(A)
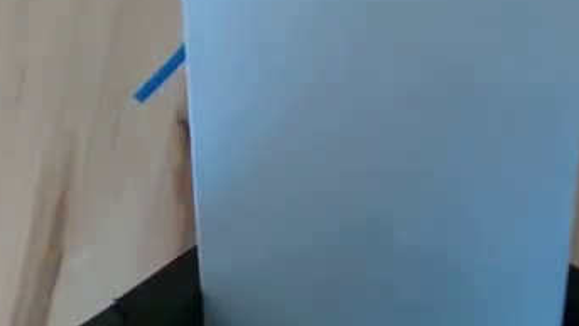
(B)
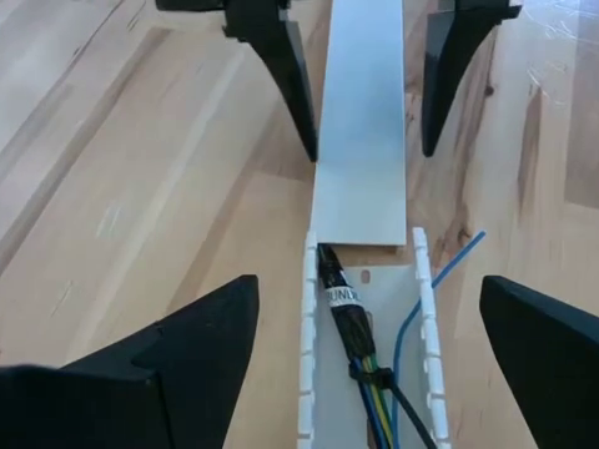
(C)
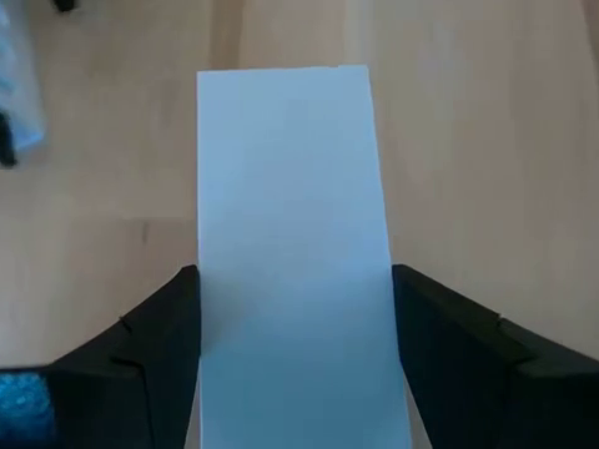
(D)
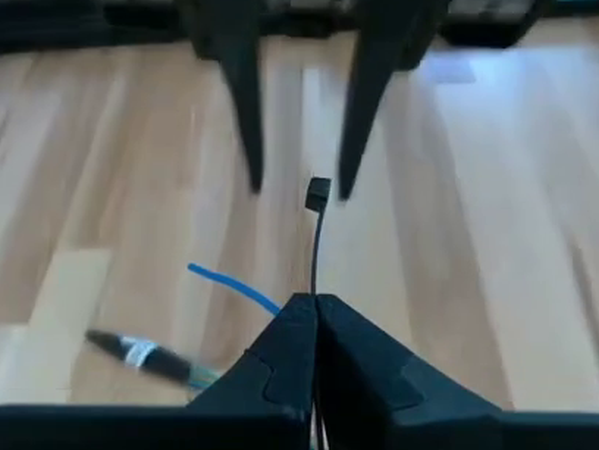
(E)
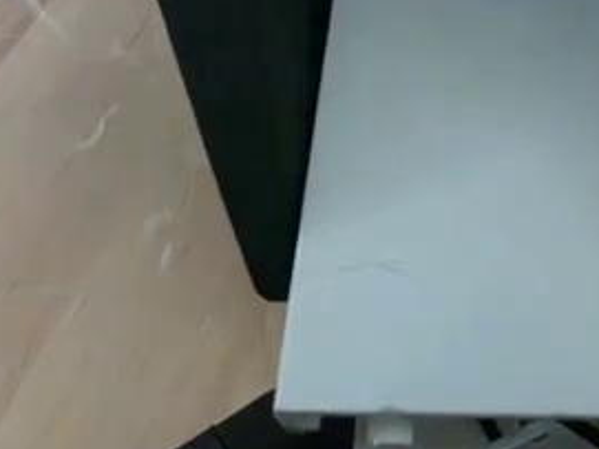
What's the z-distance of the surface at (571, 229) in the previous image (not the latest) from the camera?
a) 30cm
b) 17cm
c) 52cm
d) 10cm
a) 30cm
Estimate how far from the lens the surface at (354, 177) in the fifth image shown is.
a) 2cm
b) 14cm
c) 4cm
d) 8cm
d) 8cm
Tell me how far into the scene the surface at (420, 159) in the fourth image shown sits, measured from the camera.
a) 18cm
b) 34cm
b) 34cm
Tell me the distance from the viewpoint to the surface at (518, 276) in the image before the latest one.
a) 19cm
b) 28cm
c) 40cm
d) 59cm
b) 28cm
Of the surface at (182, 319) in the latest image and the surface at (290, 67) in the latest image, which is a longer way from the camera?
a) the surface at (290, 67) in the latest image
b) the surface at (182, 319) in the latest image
b) the surface at (182, 319) in the latest image
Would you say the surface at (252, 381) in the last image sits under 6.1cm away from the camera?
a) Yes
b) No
b) No
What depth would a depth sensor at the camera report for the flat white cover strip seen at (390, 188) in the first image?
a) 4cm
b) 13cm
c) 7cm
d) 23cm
c) 7cm
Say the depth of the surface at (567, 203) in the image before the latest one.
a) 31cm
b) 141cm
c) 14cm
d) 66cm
a) 31cm
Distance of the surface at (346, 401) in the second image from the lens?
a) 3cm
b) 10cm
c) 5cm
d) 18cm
d) 18cm
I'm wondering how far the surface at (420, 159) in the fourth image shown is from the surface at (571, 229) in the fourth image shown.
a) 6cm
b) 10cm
b) 10cm
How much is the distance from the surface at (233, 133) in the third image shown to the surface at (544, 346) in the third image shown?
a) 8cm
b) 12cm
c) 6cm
a) 8cm
